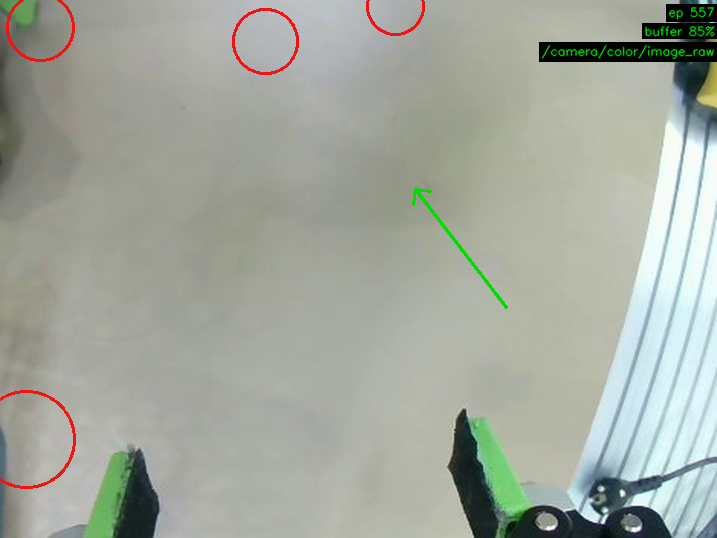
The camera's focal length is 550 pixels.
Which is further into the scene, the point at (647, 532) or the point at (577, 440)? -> the point at (577, 440)
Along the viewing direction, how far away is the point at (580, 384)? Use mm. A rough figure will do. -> about 285 millimetres
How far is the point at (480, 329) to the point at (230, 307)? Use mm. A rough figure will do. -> about 123 millimetres
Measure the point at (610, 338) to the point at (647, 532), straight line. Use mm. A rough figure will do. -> about 219 millimetres
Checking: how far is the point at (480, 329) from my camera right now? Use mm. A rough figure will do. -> about 272 millimetres
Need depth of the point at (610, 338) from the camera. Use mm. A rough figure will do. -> about 287 millimetres
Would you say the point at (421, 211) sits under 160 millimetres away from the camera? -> no
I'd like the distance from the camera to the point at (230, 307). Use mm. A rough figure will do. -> about 249 millimetres
